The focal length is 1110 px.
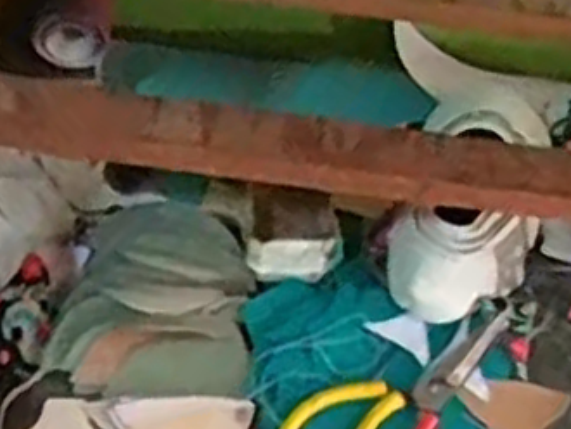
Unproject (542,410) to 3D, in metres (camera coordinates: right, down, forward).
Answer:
(0.181, 0.137, 0.793)

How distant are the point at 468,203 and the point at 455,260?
15.3 centimetres

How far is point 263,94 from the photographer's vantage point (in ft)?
3.545

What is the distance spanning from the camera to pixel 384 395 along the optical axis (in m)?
0.769

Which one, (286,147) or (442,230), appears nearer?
(286,147)

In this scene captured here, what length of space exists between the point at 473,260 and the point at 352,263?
93 mm

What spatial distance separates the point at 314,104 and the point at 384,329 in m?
0.313

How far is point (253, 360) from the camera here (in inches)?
30.72

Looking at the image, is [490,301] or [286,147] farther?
[490,301]

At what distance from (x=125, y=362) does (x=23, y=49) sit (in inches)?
11.49

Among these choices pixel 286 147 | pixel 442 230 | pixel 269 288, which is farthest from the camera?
pixel 269 288

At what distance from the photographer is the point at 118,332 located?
78.0 centimetres

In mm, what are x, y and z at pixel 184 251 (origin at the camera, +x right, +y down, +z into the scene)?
(-73, 26, 813)

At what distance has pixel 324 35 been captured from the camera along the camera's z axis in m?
0.989

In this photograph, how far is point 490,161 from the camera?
610 mm

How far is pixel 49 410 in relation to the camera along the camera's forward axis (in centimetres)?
77.6

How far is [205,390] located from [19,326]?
5.53 inches

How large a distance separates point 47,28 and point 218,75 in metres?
0.248

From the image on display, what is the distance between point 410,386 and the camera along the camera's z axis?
0.782m

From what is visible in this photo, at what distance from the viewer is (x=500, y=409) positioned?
787 millimetres

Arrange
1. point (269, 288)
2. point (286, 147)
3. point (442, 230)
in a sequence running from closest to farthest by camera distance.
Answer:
point (286, 147) < point (442, 230) < point (269, 288)

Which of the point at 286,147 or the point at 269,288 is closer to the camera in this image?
the point at 286,147

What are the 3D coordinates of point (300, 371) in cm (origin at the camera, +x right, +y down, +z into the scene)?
(1.1, 10.6, 77.6)
